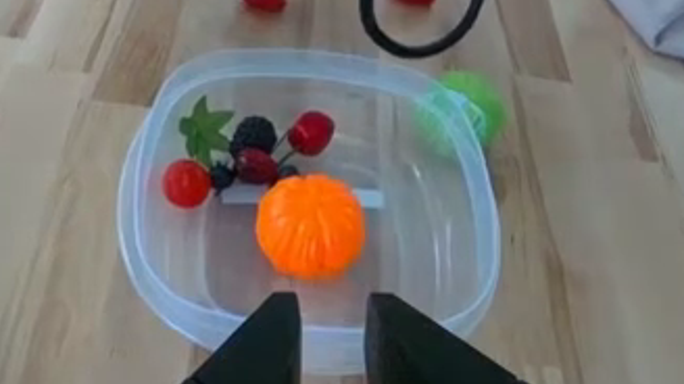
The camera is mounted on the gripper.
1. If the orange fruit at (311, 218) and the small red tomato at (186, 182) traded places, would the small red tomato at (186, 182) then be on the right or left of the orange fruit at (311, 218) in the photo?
right
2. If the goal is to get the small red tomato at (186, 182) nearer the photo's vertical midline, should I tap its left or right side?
left
